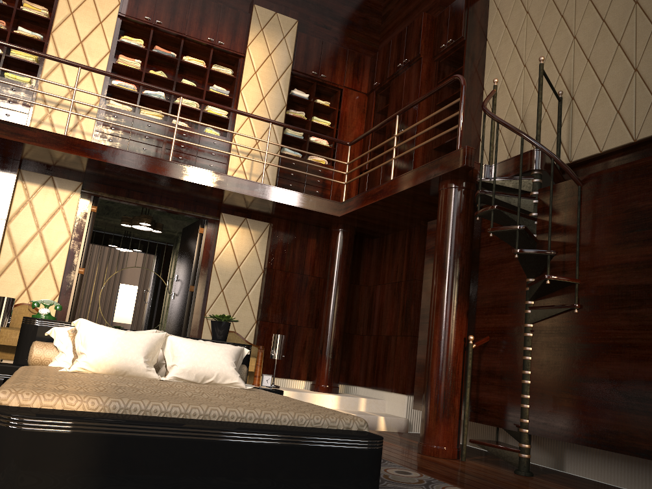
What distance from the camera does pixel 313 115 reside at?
7720 millimetres

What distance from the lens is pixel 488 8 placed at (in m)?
6.40

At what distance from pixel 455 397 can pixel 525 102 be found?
292 centimetres

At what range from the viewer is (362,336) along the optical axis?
706cm

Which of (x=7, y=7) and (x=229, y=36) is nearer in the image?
(x=7, y=7)

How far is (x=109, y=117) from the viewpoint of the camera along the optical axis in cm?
629

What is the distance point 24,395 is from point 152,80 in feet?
18.0

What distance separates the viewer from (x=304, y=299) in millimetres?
6801

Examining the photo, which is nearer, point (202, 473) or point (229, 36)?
point (202, 473)

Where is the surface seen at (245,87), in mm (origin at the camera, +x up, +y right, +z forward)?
(1888, -972, 6949)

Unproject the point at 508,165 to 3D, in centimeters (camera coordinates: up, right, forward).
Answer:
(63, 146, 463)

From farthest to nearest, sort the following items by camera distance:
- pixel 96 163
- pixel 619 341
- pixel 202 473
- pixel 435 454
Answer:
pixel 96 163 > pixel 435 454 > pixel 619 341 > pixel 202 473

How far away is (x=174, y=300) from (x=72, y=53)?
9.75ft

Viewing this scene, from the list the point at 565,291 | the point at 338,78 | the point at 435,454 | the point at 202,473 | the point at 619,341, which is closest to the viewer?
the point at 202,473

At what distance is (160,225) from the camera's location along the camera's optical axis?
720 cm

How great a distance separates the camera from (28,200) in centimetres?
579

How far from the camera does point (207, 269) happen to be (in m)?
6.58

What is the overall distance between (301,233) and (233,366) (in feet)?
11.8

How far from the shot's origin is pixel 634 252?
3521 millimetres

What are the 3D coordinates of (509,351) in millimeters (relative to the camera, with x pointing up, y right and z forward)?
(-803, 1376, 4317)

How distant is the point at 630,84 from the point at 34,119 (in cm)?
554

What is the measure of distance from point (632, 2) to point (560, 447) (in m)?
3.55
